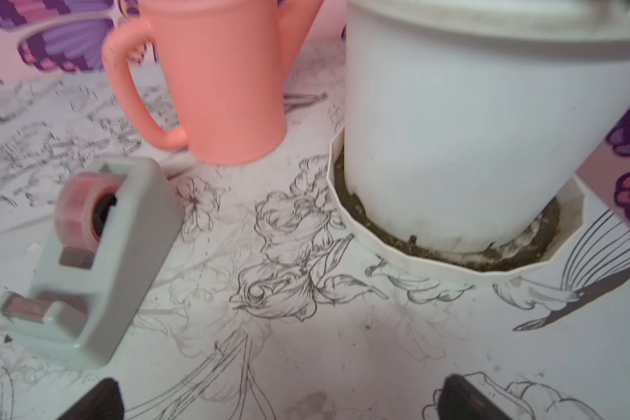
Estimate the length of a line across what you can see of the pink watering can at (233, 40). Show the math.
Real size ≈ 12.0 cm
Edge pixels: (139, 12), (295, 59)
Size in the image = √((295 − 139)² + (59 − 12)²) = 163 px
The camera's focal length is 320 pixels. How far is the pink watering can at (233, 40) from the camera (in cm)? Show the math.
Distance = focal length × real size / size in the image = 320 × 12.0 / 163 = 23.6 cm
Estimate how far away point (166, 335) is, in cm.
18.9
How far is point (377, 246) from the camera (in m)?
0.202
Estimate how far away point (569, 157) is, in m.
0.148
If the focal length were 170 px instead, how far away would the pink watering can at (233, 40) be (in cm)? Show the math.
Distance = focal length × real size / size in the image = 170 × 12.0 / 163 = 12.5 cm
